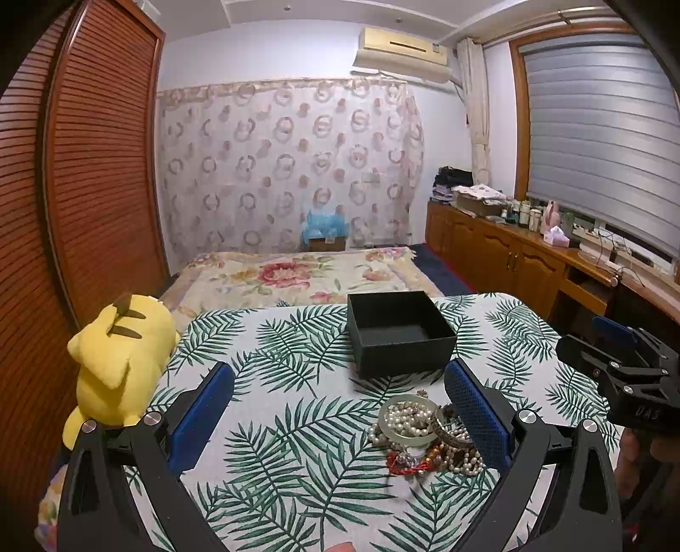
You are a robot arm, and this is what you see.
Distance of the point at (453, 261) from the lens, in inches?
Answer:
The camera is 78.6 in from the point at (453, 261).
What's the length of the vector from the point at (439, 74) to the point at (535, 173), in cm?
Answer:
Approximately 122.5 cm.
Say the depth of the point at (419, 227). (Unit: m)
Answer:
Looks like 2.388 m.
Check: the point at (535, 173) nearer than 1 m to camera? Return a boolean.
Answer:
False
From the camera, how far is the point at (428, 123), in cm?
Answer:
Looks like 195.1 cm.
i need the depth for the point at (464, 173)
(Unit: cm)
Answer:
Estimated at 198.0 cm.
